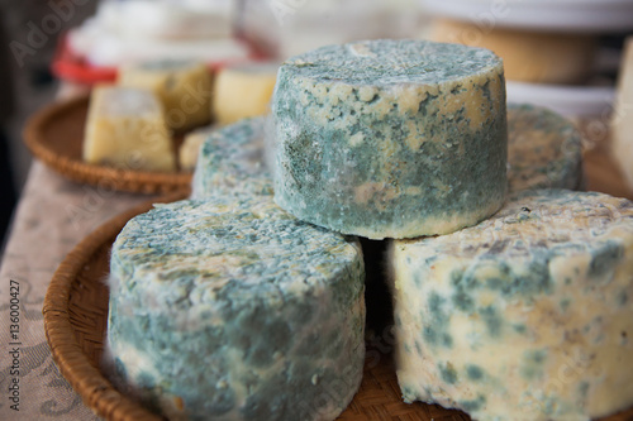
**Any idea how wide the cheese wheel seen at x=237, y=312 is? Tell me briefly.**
Approximately 131mm.

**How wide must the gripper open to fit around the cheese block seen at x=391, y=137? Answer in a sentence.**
It measures about 117mm.

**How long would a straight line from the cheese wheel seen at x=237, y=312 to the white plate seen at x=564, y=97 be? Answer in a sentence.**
My estimate is 468mm.

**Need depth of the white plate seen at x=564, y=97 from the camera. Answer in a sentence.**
It's about 876mm away.

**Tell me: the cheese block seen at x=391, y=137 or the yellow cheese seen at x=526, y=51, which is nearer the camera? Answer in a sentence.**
That would be the cheese block.

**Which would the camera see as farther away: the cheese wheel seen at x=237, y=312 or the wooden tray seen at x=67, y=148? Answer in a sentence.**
The wooden tray, it's more distant.

